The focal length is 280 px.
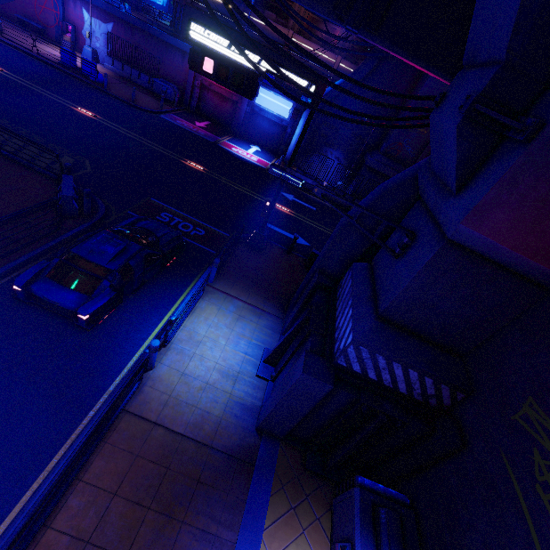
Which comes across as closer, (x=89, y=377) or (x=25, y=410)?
(x=25, y=410)

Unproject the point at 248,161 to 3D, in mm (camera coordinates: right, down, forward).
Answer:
(-2128, -9228, 23163)

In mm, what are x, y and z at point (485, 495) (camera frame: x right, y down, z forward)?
(3876, 4054, 5229)

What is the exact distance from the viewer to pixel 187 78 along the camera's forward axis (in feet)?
85.6

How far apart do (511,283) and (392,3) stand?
6.61m

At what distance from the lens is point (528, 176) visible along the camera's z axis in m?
3.58

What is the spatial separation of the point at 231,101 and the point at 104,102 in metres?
11.1

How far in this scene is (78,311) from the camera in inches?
262

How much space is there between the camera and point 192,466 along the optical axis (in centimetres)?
625

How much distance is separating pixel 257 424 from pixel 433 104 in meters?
8.03

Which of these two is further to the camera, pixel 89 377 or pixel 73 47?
pixel 73 47

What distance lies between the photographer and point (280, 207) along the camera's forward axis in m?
18.8

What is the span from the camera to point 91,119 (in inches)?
694

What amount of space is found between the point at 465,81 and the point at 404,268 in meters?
3.12

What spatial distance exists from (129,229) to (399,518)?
33.1 feet

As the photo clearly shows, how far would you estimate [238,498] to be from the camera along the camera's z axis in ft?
20.1

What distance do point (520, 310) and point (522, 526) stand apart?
11.3 ft

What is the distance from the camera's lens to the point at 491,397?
5950 mm

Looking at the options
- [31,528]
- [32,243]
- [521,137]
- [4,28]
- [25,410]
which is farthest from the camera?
[4,28]

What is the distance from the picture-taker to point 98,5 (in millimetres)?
24253

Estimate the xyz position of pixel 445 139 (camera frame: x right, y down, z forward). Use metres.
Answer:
(2.73, -2.18, 4.56)

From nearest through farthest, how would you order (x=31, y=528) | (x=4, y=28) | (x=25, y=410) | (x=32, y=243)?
(x=31, y=528), (x=25, y=410), (x=32, y=243), (x=4, y=28)

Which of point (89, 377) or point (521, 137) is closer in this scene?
point (521, 137)
